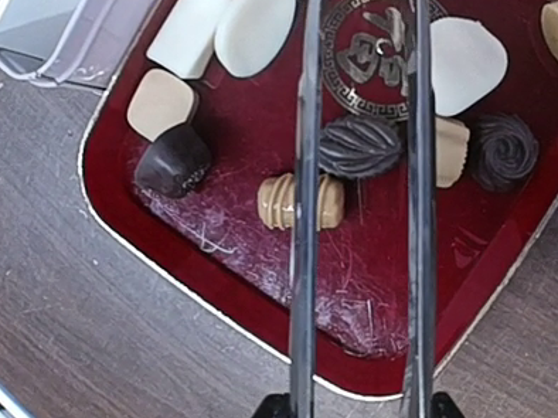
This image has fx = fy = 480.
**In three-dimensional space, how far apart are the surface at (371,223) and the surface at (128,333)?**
About 12.7 centimetres.

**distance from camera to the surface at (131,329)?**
21.9 centimetres from the camera.

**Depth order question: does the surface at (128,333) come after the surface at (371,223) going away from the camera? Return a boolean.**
True

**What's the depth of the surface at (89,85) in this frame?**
Roughly 17.8 centimetres.

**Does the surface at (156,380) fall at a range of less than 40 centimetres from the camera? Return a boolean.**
True

